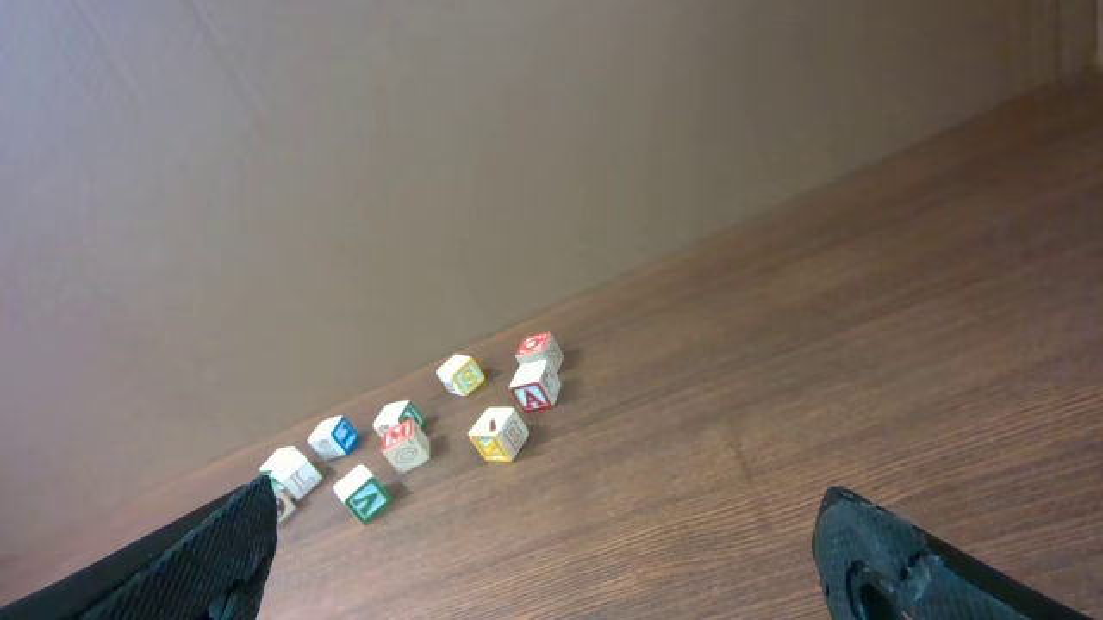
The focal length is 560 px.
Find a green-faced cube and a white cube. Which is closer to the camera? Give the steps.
Green-faced cube: pixel (362, 493), depth: about 44.3 cm
White cube: pixel (288, 467), depth: about 53.1 cm
Depths: 44.3 < 53.1
Answer: green-faced cube
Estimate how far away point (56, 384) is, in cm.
66.3
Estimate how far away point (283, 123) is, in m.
0.548
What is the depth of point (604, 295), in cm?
60.2
